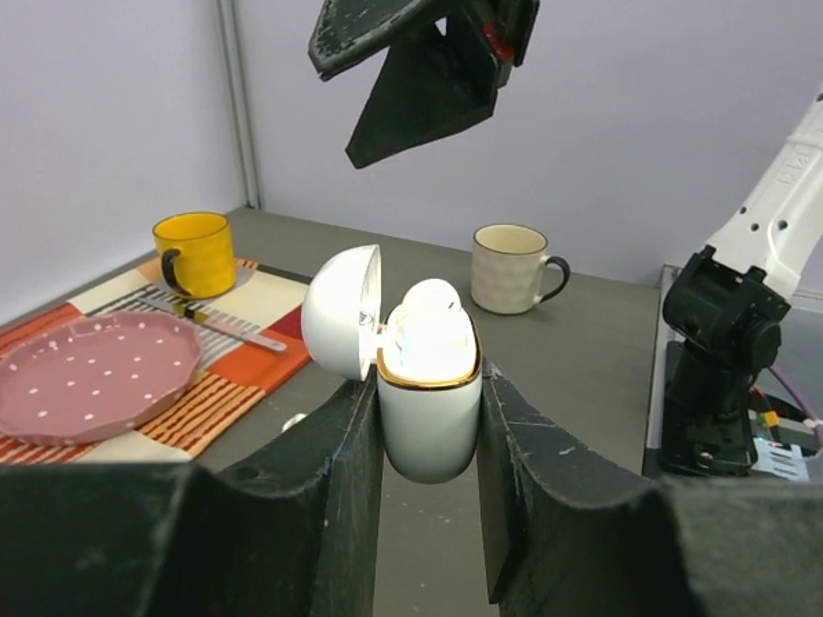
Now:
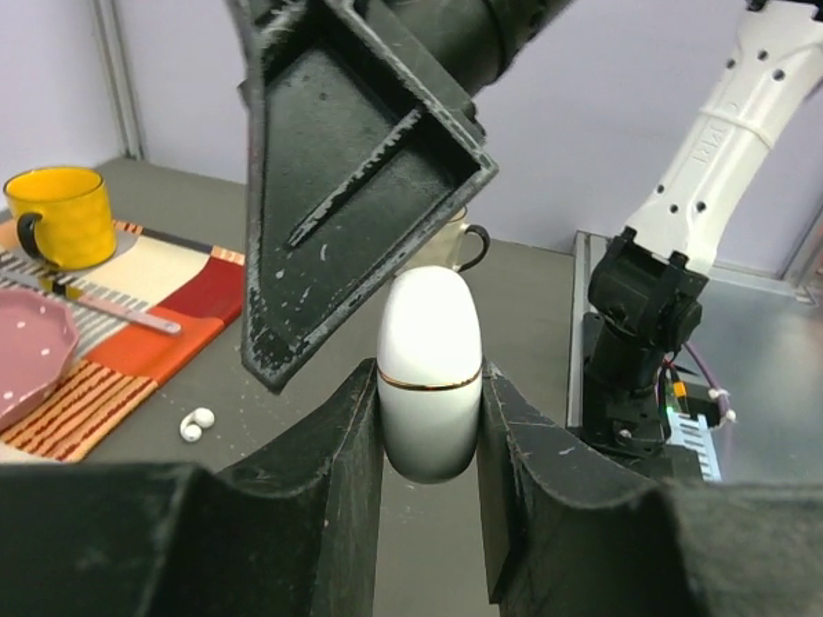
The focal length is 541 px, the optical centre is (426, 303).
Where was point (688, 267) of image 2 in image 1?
[766, 282]
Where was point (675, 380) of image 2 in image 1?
[767, 409]
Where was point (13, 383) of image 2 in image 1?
[151, 387]
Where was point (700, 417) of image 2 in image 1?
[794, 447]
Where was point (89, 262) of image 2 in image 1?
[214, 292]
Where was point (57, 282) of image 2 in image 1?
[188, 308]
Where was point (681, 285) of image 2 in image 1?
[758, 300]
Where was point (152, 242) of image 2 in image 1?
[265, 275]
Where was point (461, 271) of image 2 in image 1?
[542, 301]
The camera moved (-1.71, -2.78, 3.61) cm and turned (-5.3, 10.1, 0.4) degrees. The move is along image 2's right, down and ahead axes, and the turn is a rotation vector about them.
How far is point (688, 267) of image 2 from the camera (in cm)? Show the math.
In image 1: (766, 282)
Lens distortion: small
Corrected for the turn = (766, 282) rotated by (5.3, -10.1, -0.4) degrees = (647, 234)
Disparity in x = 647 - 688 = -41 px
Pixels from centre = 647 - 426 = 221 px
Depth = (focal length × move right - pixels from centre × move ahead) / disparity = (541 × (-1.71) - 221 × 3.61) / (-41) = (-925.11 - 797.81) / (-41) = -1722.92 / (-41) = 42.0 cm
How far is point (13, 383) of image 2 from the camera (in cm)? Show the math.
In image 1: (151, 387)
Lens distortion: small
Corrected for the turn = (151, 387) rotated by (5.3, -10.1, -0.4) degrees = (22, 345)
Disparity in y = 345 - 383 = -38 px
Pixels from centre = 345 - 303 = 42 px
Depth = (focal length × move down - pixels from centre × move ahead) / disparity = (541 × (-2.78) - 42 × 3.61) / (-38) = (-1503.98 - 151.62) / (-38) = -1655.6 / (-38) = 43.6 cm
